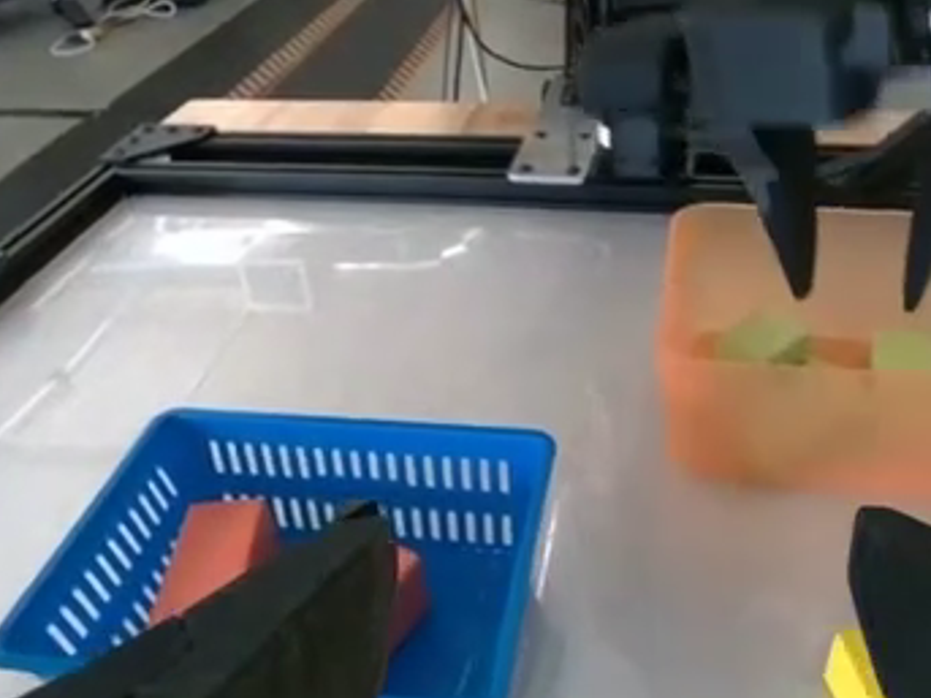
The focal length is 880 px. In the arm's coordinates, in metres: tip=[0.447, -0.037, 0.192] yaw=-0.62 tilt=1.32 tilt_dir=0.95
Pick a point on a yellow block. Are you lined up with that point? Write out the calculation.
Yellow block: at (850, 677)
Going straight down, the gripper lands: below the picture
Error right in the picture ≈ 0.082 m
Error up in the picture ≈ 0.094 m
Picture right, in the arm's axes = (cos(yaw), sin(yaw)) = (cos(-0.62), sin(-0.62)) = (0.814, -0.581)
Picture up, in the arm's axes = (-sin(yaw), cos(yaw)) = (0.581, 0.814)
Move = error right * picture right + error up * picture up = 0.082 * (0.814, -0.581) + 0.094 * (0.581, 0.814) = (0.121, 0.029) m
Goal = tip + move = (0.447, -0.037) + (0.121, 0.029) = (0.568, -0.008) m
Distance to move = sqrt(0.121^2 + 0.029^2) = 0.124 m
Lined up (within 0.02 m)? 0.124 >= 0.02, so no
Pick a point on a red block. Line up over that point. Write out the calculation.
Red block: at (416, 612)
Going straight down, the gripper lands: below the picture
Error right in the picture ≈ -0.058 m
Error up in the picture ≈ 0.132 m
Picture right, in the arm's axes = (cos(yaw), sin(yaw)) = (cos(-0.62), sin(-0.62)) = (0.814, -0.581)
Picture up, in the arm's axes = (-sin(yaw), cos(yaw)) = (0.581, 0.814)
Move = error right * picture right + error up * picture up = -0.058 * (0.814, -0.581) + 0.132 * (0.581, 0.814) = (0.029, 0.141) m
Goal = tip + move = (0.447, -0.037) + (0.029, 0.141) = (0.476, 0.104) m
Distance to move = sqrt(0.029^2 + 0.141^2) = 0.144 m
Lined up before the move (within 0.02 m)? 0.144 >= 0.02, so no
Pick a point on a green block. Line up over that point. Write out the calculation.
Green block: at (766, 340)
Going straight down, the gripper lands: below the picture
Error right in the picture ≈ 0.086 m
Error up in the picture ≈ 0.255 m
Picture right, in the arm's axes = (cos(yaw), sin(yaw)) = (cos(-0.62), sin(-0.62)) = (0.814, -0.581)
Picture up, in the arm's axes = (-sin(yaw), cos(yaw)) = (0.581, 0.814)
Move = error right * picture right + error up * picture up = 0.086 * (0.814, -0.581) + 0.255 * (0.581, 0.814) = (0.218, 0.158) m
Goal = tip + move = (0.447, -0.037) + (0.218, 0.158) = (0.665, 0.121) m
Distance to move = sqrt(0.218^2 + 0.158^2) = 0.269 m
Lined up before the move (within 0.02 m)? 0.269 >= 0.02, so no
